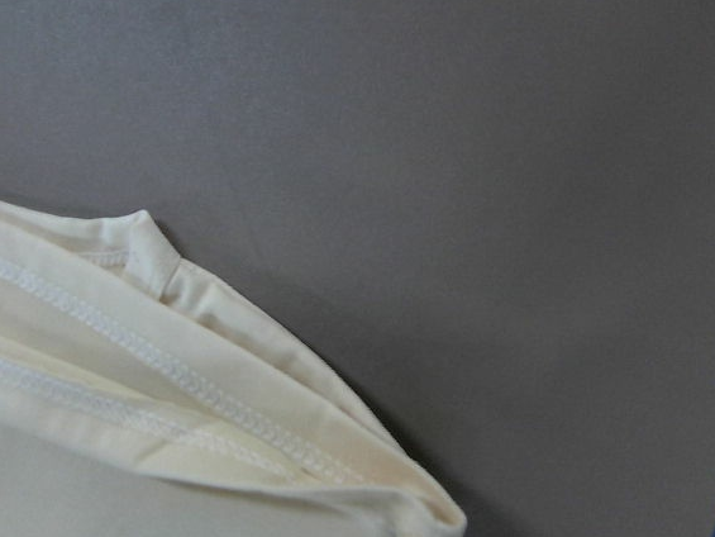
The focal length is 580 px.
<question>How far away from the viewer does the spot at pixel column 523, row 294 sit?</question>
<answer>17.9 cm</answer>
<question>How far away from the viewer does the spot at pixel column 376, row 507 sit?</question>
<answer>17.7 cm</answer>
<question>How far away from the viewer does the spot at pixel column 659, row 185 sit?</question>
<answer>17.3 cm</answer>
